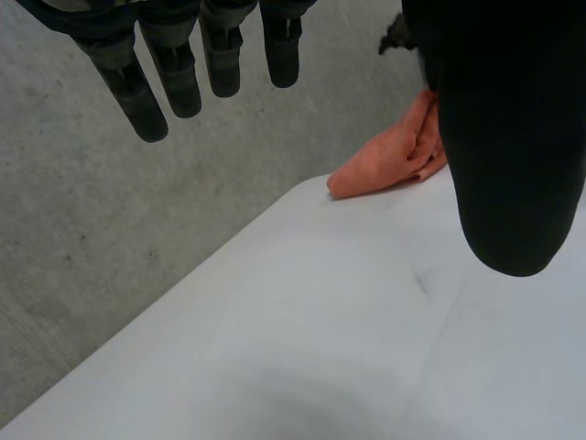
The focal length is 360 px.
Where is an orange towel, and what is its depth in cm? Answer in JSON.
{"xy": [407, 151], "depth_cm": 53.4}
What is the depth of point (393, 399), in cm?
24.8
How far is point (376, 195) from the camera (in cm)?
59.3
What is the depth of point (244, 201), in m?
0.837
